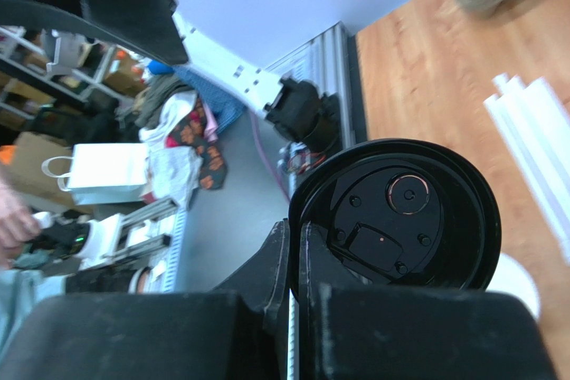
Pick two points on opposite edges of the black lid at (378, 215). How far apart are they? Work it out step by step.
Actual size ≈ 8.5 cm
Edges: (289, 218), (498, 212)
Size in the image = sqrt((498 - 289)^2 + (218 - 212)^2) = 209 px
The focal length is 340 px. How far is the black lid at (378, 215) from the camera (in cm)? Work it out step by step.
Depth = focal length * actual size / size in the image = 340 * 8.5 / 209 = 13.8 cm
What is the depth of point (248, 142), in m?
0.798
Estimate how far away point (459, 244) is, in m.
0.146
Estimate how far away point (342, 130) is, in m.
0.617
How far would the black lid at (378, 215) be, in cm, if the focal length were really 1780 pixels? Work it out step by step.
Depth = focal length * actual size / size in the image = 1780 * 8.5 / 209 = 72.4 cm
